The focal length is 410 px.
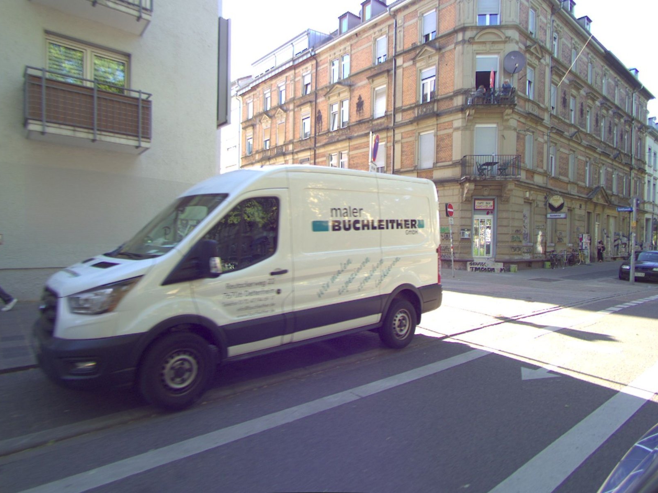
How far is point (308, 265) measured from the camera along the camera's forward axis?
4746 millimetres

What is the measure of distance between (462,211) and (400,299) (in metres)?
17.1

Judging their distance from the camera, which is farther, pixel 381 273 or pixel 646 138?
pixel 646 138

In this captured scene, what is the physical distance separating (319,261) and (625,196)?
39.9 metres

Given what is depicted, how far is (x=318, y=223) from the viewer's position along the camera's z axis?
486 cm

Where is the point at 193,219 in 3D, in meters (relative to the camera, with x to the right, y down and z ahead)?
(-1.36, -0.26, 4.04)

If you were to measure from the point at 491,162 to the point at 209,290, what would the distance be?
66.5 feet

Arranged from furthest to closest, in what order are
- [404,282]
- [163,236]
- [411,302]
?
1. [411,302]
2. [404,282]
3. [163,236]

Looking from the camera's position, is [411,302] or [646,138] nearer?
[411,302]

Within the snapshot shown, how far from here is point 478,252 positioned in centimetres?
2208

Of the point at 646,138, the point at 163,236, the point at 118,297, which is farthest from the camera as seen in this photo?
the point at 646,138

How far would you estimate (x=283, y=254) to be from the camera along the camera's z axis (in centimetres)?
455

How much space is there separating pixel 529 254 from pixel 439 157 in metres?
7.36

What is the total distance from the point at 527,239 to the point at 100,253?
23354 mm

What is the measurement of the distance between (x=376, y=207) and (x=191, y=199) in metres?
2.42

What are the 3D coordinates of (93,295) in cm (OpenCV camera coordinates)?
(-206, 41, 353)

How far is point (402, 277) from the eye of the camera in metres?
5.89

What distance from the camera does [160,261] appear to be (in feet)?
12.2

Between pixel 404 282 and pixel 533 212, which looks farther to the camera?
pixel 533 212

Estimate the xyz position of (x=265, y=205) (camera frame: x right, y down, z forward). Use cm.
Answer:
(-80, -49, 504)

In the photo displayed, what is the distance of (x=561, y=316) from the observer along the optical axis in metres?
8.71

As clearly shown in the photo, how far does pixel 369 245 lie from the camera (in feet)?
17.9

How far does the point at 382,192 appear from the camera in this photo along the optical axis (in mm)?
5688
